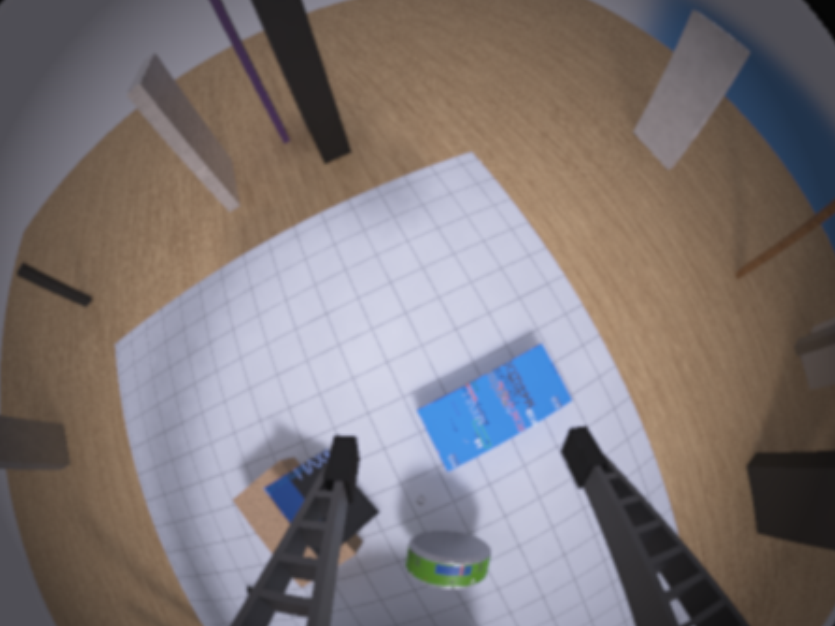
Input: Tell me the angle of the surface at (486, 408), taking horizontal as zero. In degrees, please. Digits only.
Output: 0
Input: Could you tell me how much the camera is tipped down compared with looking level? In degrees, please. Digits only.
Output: 71
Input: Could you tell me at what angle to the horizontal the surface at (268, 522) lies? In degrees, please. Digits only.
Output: 0
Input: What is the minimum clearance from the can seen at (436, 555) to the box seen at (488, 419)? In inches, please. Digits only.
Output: 3
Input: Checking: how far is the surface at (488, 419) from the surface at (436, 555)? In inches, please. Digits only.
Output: 6
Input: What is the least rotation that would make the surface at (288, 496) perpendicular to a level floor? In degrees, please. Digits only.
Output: 44
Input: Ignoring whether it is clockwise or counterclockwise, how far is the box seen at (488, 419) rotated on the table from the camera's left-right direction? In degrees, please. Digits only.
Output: 27
